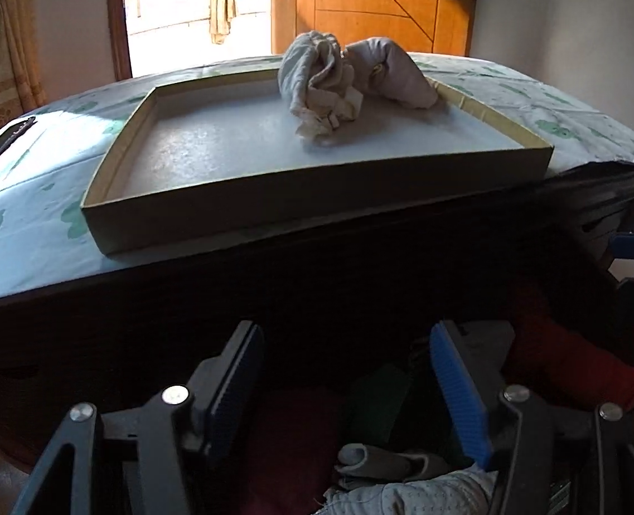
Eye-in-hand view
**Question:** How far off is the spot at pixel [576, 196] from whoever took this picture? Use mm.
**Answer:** 210

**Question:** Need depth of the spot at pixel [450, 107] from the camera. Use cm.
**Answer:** 27

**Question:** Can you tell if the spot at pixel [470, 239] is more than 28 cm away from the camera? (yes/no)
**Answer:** No

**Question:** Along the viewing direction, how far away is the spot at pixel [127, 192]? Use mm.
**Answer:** 179

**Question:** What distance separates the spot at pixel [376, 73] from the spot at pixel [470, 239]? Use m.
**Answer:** 0.18

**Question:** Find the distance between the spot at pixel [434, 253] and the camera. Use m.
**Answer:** 0.19

